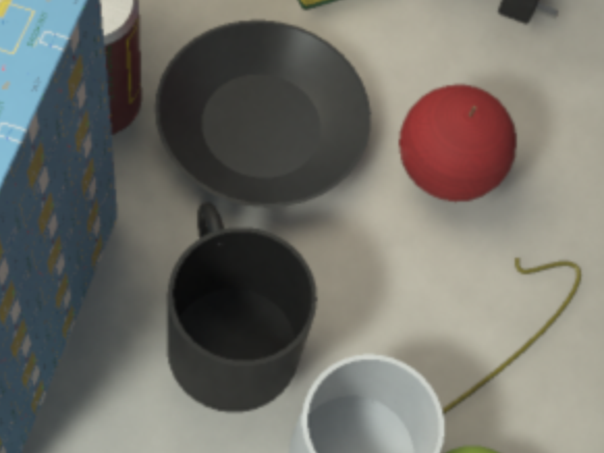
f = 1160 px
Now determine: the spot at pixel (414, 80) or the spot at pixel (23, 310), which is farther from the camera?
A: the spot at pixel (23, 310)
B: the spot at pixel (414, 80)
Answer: B
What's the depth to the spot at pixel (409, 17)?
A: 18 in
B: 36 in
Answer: B
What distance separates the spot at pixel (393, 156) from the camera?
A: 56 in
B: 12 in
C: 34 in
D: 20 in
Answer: C
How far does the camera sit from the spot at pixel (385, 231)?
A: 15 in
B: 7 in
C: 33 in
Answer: C
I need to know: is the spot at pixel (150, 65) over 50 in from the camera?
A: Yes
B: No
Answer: B
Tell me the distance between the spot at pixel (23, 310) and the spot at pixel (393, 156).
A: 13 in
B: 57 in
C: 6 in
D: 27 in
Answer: A
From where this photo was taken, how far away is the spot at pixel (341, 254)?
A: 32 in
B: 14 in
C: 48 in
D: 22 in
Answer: A
